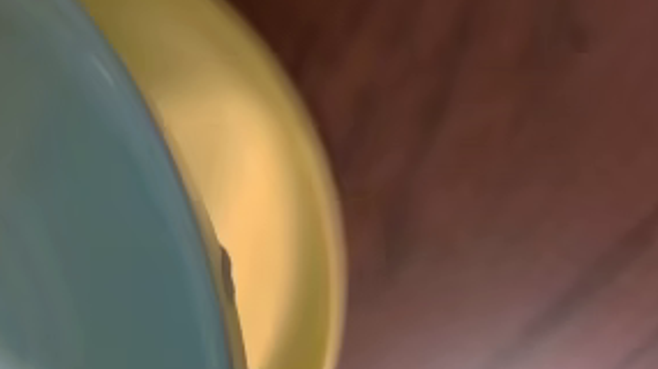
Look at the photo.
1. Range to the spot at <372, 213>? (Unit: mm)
206
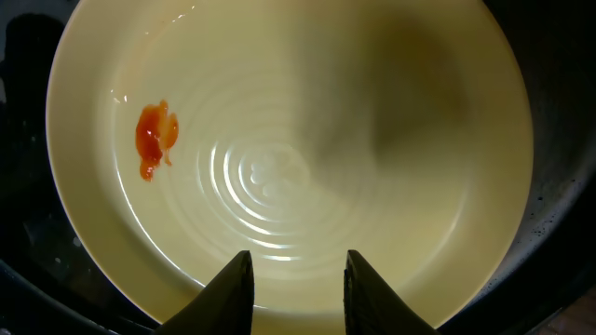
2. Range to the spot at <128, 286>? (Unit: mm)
148
